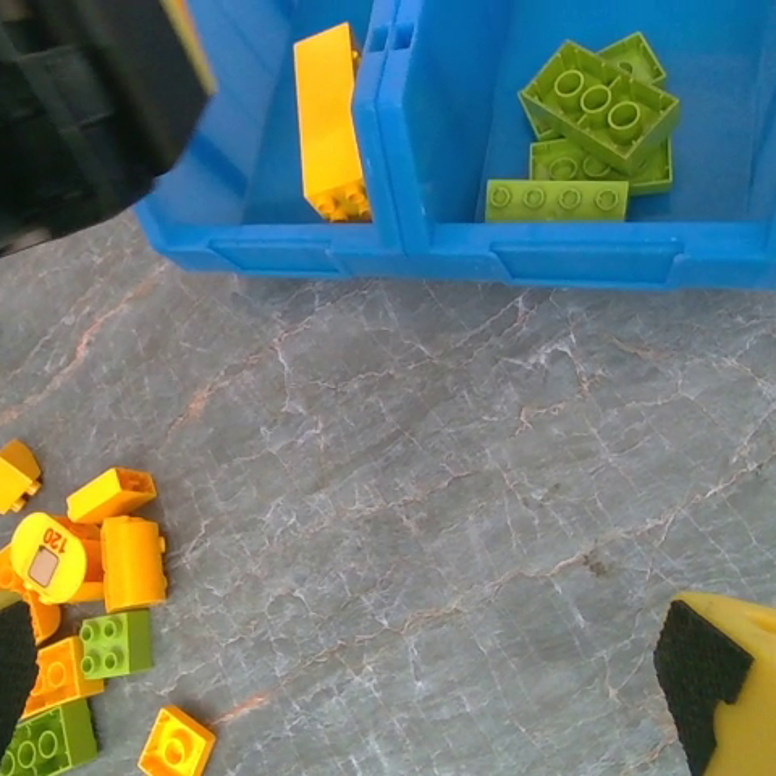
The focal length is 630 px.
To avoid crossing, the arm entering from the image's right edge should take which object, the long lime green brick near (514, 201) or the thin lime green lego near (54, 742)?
the long lime green brick
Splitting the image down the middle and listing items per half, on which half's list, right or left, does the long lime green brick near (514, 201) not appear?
left
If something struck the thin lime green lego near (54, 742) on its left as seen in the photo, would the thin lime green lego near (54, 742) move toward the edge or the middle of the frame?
the middle
